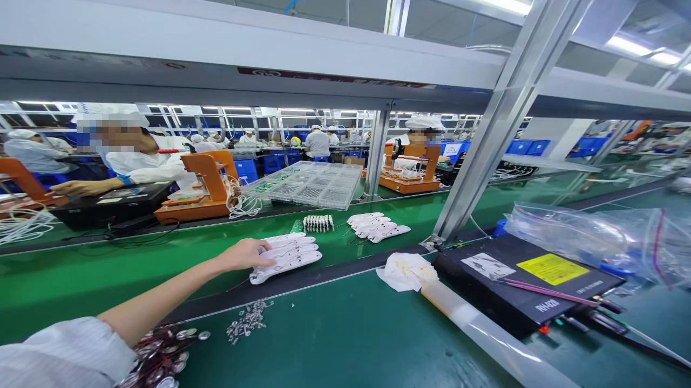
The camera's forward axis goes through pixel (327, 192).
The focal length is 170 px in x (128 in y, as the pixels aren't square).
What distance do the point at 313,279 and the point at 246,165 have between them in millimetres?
2969

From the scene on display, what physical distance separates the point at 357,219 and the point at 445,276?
282mm

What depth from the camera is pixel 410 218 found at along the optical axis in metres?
1.013

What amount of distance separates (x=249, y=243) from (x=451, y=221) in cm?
44.6

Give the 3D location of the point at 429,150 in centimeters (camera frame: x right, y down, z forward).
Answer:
(45.3, -24.9, 74.3)

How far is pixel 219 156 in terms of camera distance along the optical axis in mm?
821

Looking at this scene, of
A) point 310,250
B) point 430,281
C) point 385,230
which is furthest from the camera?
point 385,230

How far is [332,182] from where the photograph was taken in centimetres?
68.3

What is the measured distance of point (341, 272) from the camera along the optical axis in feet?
1.150

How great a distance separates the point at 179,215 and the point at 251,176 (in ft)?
7.821

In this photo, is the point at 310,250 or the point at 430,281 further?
the point at 310,250

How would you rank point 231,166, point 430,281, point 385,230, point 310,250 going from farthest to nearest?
point 231,166 > point 385,230 > point 310,250 > point 430,281

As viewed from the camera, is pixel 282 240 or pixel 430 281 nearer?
pixel 430 281

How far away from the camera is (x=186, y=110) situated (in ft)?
9.168

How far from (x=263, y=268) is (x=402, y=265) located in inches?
11.21

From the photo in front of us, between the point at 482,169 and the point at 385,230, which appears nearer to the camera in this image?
the point at 482,169

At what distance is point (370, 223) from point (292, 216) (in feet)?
1.277

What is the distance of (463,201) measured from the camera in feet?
1.157

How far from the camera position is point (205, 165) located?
54.3 cm

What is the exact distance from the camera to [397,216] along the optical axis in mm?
1021

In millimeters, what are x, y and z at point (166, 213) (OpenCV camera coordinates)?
(-521, 93, 536)

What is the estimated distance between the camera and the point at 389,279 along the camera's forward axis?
33.3cm

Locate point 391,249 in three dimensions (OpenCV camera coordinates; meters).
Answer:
(0.164, 0.196, 0.432)
